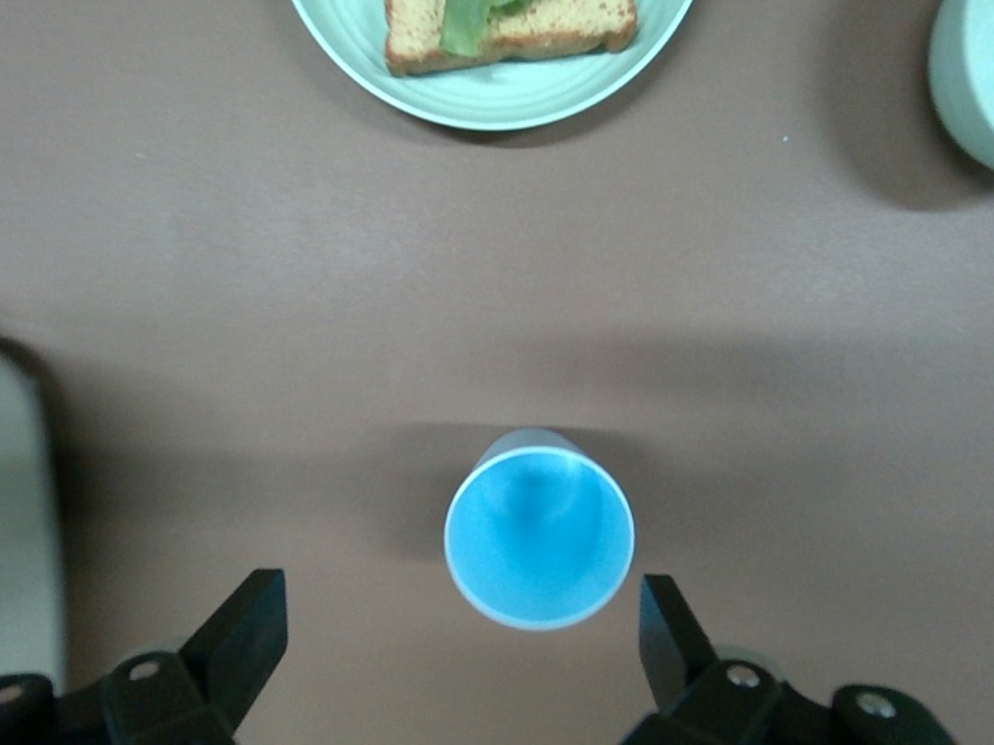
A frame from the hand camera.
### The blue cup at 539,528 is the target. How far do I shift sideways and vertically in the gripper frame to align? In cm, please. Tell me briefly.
It's 3.0 cm to the right and 3.3 cm down.

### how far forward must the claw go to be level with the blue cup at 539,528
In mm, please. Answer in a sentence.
Depth-wise, along the approach, the blue cup at 539,528 lies in front of the fingers by 160 mm.

